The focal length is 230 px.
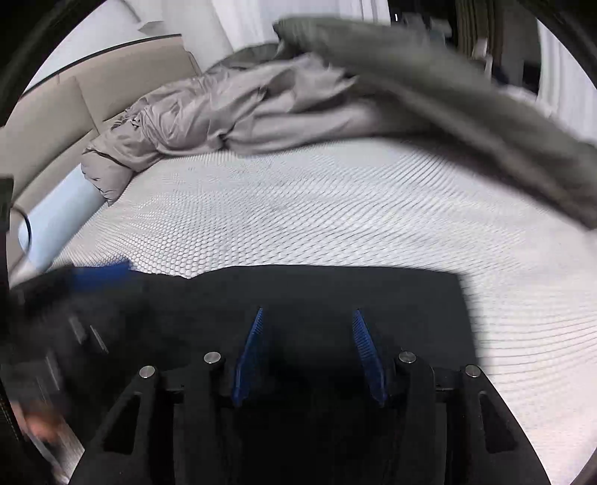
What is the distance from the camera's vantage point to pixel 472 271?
0.611 ft

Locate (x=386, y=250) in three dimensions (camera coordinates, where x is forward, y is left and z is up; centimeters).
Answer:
(22.9, -8.6, 0.3)

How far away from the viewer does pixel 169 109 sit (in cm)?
49.7

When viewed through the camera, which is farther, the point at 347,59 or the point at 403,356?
the point at 347,59

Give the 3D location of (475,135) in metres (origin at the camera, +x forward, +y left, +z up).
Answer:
(0.232, -0.253, 0.174)

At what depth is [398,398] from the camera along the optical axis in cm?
5.9

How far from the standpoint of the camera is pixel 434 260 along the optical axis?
206 millimetres

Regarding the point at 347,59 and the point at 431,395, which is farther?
the point at 347,59

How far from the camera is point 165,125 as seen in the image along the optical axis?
47.9 cm

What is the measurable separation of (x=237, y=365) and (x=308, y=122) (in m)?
0.450

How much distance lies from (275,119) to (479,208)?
0.406 meters

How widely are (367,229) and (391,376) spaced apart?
0.204 meters

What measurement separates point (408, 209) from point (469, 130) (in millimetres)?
171

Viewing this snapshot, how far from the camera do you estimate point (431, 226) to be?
238 millimetres

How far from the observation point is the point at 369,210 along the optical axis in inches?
10.87

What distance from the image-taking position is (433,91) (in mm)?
230
